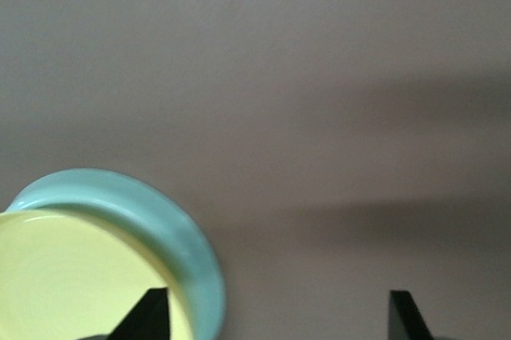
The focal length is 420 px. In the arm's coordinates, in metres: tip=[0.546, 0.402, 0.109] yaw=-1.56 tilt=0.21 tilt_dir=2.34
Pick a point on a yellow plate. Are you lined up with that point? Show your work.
Yellow plate: at (53, 277)
Spot straight below the gripper: (319, 200)
Gap right in the image ≈ -0.189 m
Gap up in the image ≈ -0.061 m
Image right, in the arm's axes = (cos(yaw), sin(yaw)) = (cos(-1.56), sin(-1.56)) = (0.011, -1.000)
Image up, in the arm's axes = (-sin(yaw), cos(yaw)) = (1.000, 0.011)
Move = gap right × image right + gap up × image up = -0.189 × (0.011, -1.000) + (-0.061) × (1.000, 0.011) = (-0.063, 0.188) m
Target = tip + move = (0.546, 0.402) + (-0.063, 0.188) = (0.483, 0.590) m
Length of the move = √((-0.063)² + 0.188²) = 0.198 m
Lined up (within 0.02 m)? 0.198 ≥ 0.02, so no
